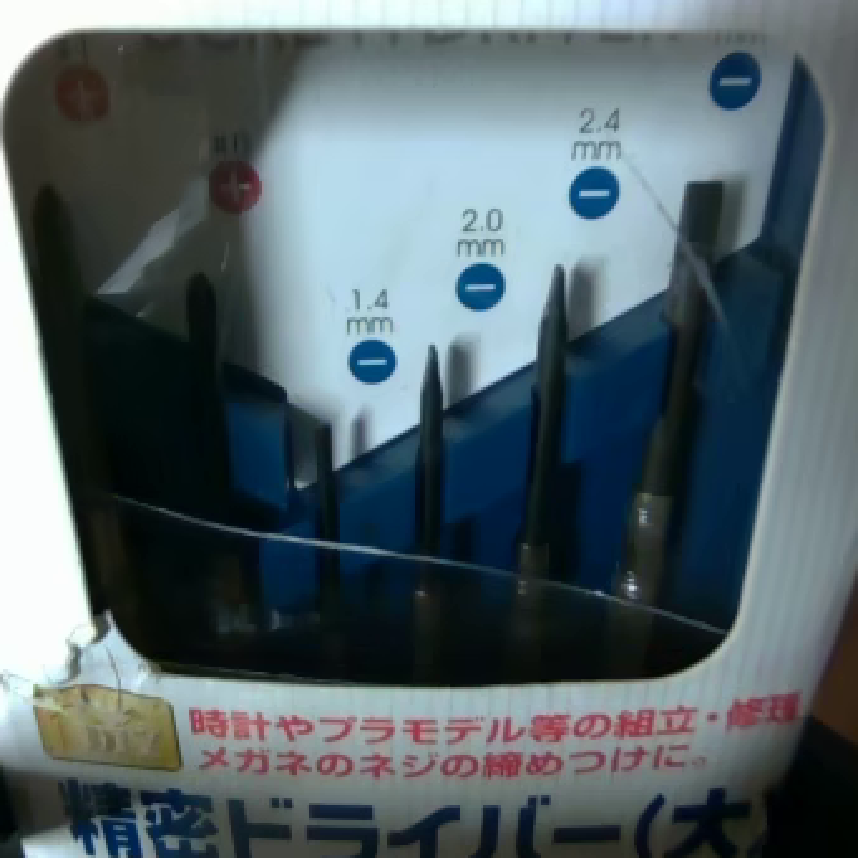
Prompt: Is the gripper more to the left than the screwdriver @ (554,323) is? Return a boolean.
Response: true

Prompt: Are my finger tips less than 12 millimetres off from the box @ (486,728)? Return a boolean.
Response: false

